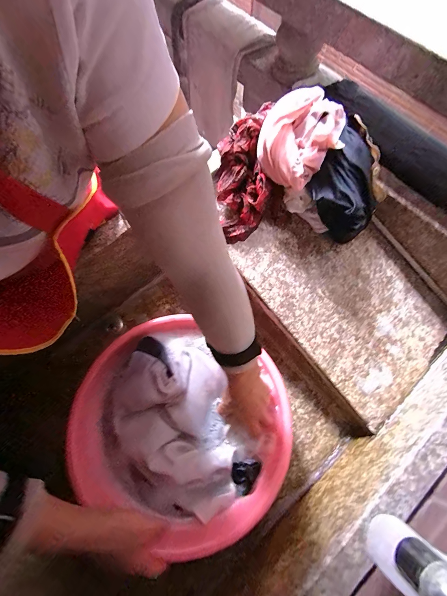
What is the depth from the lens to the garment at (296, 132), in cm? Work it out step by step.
Opposite edges: (324, 90), (263, 172)
Physical size parallel to the image plane ≈ 17.2 cm
Size in pixels = √((324 − 263)² + (172 − 90)²) = 102 px
Focal length ≈ 260 px
Distance from the camera = focal length × physical size ÷ size in pixels = 260 × 17.2 ÷ 102 = 43.8 cm
